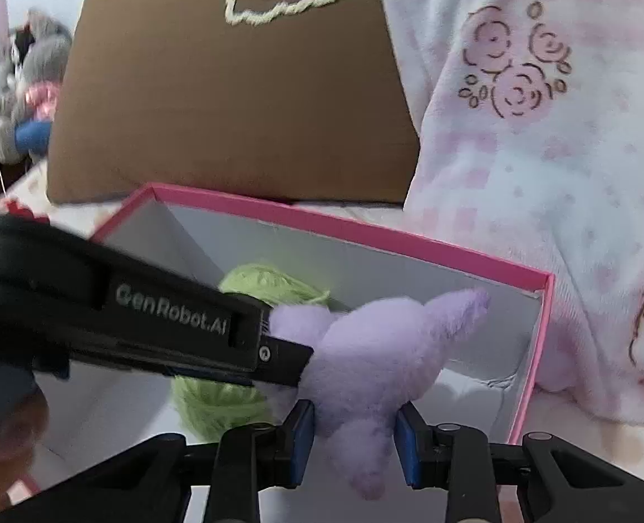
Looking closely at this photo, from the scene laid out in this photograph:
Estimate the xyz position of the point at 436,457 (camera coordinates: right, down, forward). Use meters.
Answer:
(0.026, 0.045, 0.085)

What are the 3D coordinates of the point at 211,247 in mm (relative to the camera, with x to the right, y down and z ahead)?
(-85, -12, 310)

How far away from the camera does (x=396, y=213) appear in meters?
0.37

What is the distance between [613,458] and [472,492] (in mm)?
212

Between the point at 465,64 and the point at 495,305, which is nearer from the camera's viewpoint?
the point at 495,305

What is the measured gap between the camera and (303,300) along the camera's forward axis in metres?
0.26

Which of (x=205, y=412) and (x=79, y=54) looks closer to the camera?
(x=205, y=412)

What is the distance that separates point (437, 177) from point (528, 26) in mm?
115

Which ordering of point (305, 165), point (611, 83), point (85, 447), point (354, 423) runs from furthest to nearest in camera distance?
point (305, 165), point (85, 447), point (611, 83), point (354, 423)

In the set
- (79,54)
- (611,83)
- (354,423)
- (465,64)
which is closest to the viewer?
(354,423)

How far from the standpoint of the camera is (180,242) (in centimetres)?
33.1

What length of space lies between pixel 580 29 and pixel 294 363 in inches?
9.09

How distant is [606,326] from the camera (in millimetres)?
189

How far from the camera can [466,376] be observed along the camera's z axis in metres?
0.25

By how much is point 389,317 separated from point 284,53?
0.28 metres

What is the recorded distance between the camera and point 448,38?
0.23 m

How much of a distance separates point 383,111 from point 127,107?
310 mm

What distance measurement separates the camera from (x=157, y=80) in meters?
0.40

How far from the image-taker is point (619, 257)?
0.18 metres

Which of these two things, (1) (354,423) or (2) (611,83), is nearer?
(1) (354,423)

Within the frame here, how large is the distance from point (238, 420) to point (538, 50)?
10.84 inches

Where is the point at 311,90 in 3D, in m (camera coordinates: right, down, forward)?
(-0.011, -0.145, 0.330)

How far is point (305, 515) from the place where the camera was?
206 mm
